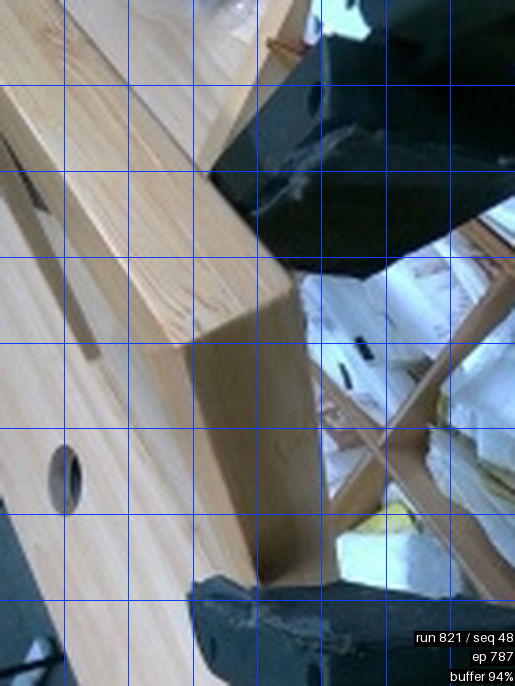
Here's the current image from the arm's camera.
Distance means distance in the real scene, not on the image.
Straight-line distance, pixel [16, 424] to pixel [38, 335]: 0.074 metres.
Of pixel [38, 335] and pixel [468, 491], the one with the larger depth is pixel [38, 335].
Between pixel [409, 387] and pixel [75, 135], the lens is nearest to pixel [75, 135].
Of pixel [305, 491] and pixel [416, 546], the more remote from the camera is pixel [416, 546].
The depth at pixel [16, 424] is 0.620 metres.
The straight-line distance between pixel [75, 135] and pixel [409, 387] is 0.170 metres.
